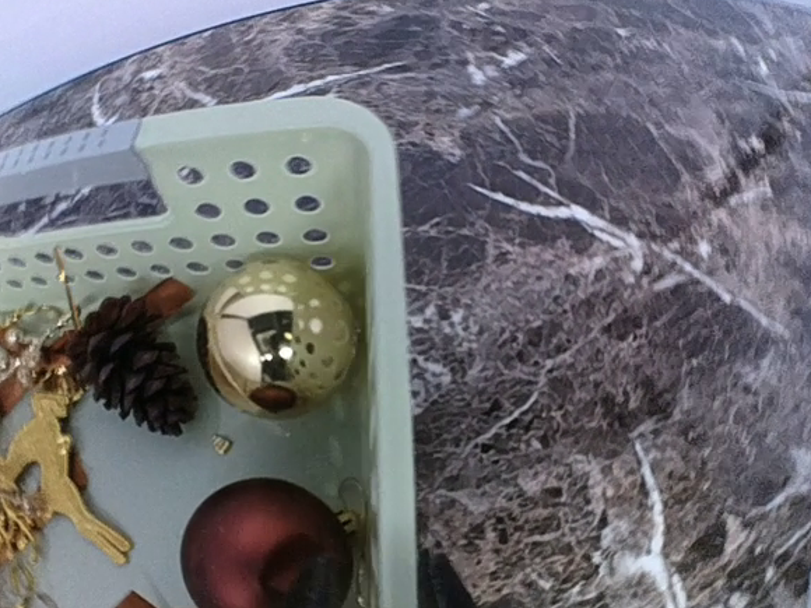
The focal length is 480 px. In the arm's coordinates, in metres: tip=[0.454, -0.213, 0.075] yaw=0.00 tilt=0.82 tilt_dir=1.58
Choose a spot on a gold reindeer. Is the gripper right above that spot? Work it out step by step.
Gold reindeer: pixel (49, 467)
Spot straight below the gripper: (377, 576)
Error right in the picture ≈ -0.125 m
Error up in the picture ≈ 0.023 m
Picture right, in the arm's axes = (cos(yaw), sin(yaw)) = (cos(0.00), sin(0.00)) = (1.000, 0.000)
Picture up, in the arm's axes = (-sin(yaw), cos(yaw)) = (0.000, 1.000)
Move = error right × picture right + error up × picture up = -0.125 × (1.000, 0.000) + 0.023 × (0.000, 1.000) = (-0.125, 0.023) m
Target = tip + move = (0.454, -0.213) + (-0.125, 0.023) = (0.329, -0.190) m
Length of the move = √((-0.125)² + 0.023²) = 0.127 m
Lined up (within 0.02 m)? 0.127 ≥ 0.02, so no
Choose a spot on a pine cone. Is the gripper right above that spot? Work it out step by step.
Pine cone: pixel (134, 361)
Spot straight below the gripper: (377, 576)
Error right in the picture ≈ -0.077 m
Error up in the picture ≈ 0.059 m
Picture right, in the arm's axes = (cos(yaw), sin(yaw)) = (cos(0.00), sin(0.00)) = (1.000, 0.000)
Picture up, in the arm's axes = (-sin(yaw), cos(yaw)) = (0.000, 1.000)
Move = error right × picture right + error up × picture up = -0.077 × (1.000, 0.000) + 0.059 × (0.000, 1.000) = (-0.077, 0.059) m
Target = tip + move = (0.454, -0.213) + (-0.077, 0.059) = (0.377, -0.154) m
Length of the move = √((-0.077)² + 0.059²) = 0.097 m
Lined up (within 0.02 m)? 0.097 ≥ 0.02, so no
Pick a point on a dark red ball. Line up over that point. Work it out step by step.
Dark red ball: pixel (257, 551)
Spot straight below the gripper: (377, 576)
Error right in the picture ≈ -0.029 m
Error up in the picture ≈ 0.004 m
Picture right, in the arm's axes = (cos(yaw), sin(yaw)) = (cos(0.00), sin(0.00)) = (1.000, 0.000)
Picture up, in the arm's axes = (-sin(yaw), cos(yaw)) = (0.000, 1.000)
Move = error right × picture right + error up × picture up = -0.029 × (1.000, 0.000) + 0.004 × (0.000, 1.000) = (-0.029, 0.004) m
Target = tip + move = (0.454, -0.213) + (-0.029, 0.004) = (0.425, -0.209) m
Length of the move = √((-0.029)² + 0.004²) = 0.029 m
Lined up before the move (within 0.02 m)? 0.029 ≥ 0.02, so no
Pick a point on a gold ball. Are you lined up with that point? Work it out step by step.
Gold ball: pixel (276, 334)
Spot straight below the gripper: (377, 576)
Error right in the picture ≈ -0.025 m
Error up in the picture ≈ 0.059 m
Picture right, in the arm's axes = (cos(yaw), sin(yaw)) = (cos(0.00), sin(0.00)) = (1.000, 0.000)
Picture up, in the arm's axes = (-sin(yaw), cos(yaw)) = (0.000, 1.000)
Move = error right × picture right + error up × picture up = -0.025 × (1.000, 0.000) + 0.059 × (0.000, 1.000) = (-0.025, 0.059) m
Target = tip + move = (0.454, -0.213) + (-0.025, 0.059) = (0.429, -0.154) m
Length of the move = √((-0.025)² + 0.059²) = 0.064 m
Lined up (within 0.02 m)? 0.064 ≥ 0.02, so no
